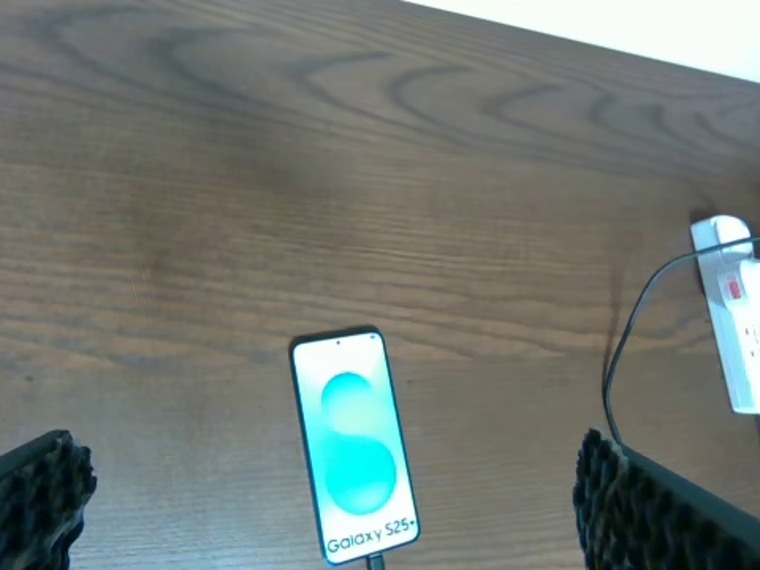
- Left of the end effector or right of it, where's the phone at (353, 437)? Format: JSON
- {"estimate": "right"}
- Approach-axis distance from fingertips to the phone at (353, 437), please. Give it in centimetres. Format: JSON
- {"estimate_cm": 21.9}
